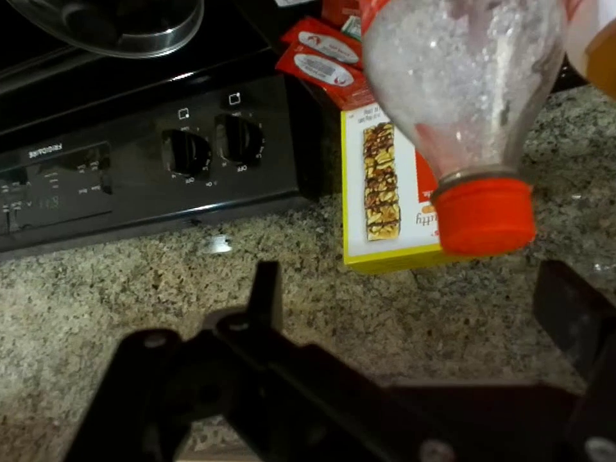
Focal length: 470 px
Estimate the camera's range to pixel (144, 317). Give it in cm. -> 65.5 centimetres
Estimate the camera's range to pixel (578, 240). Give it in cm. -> 45.7 centimetres
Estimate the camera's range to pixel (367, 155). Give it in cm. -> 43.2 centimetres
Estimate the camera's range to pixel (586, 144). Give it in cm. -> 48.1 centimetres
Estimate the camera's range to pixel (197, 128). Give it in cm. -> 57.6 centimetres
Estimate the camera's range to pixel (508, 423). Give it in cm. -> 8.5 centimetres
